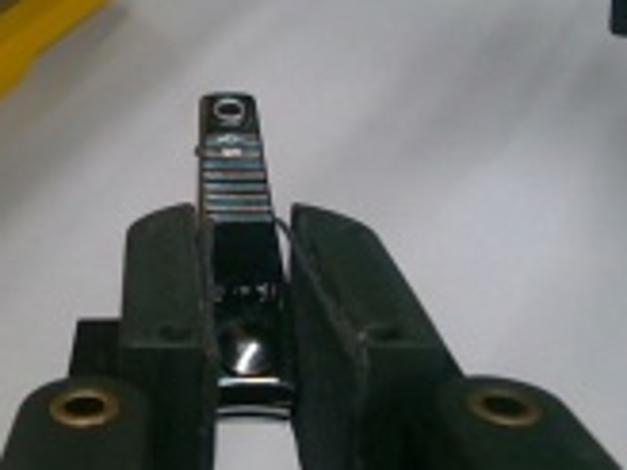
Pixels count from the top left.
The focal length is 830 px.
Prompt: Quick one: depth of pixel (x=43, y=108)? A rough figure will do. Tell me briefly.
Response: It's roughly 319 mm from the lens.

Prompt: Who's closer to the camera, pixel (x=227, y=246) or pixel (x=47, y=265)? Tell me briefly.
Response: It's pixel (x=227, y=246).

Prompt: I'd like the distance from the camera to pixel (x=177, y=181). A rough figure will do. Tell me briefly.
Response: Roughly 312 mm from the viewpoint.

